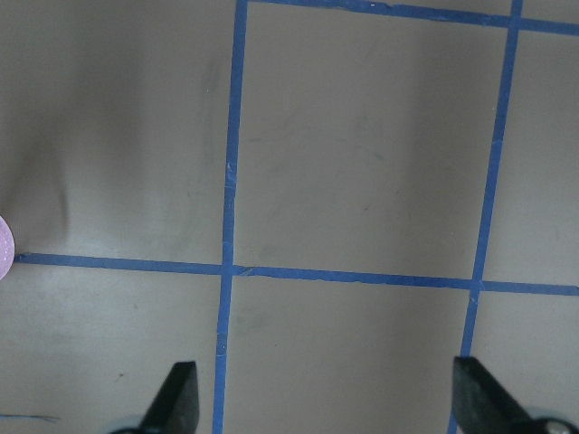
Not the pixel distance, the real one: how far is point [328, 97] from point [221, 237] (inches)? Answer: 6.2 inches
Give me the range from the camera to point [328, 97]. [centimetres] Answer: 36.9 centimetres
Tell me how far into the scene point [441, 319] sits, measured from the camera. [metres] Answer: 0.409 metres
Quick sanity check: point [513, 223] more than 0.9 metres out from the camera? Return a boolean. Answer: false
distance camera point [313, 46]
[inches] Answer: 14.2 inches
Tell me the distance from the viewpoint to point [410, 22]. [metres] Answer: 0.362 metres
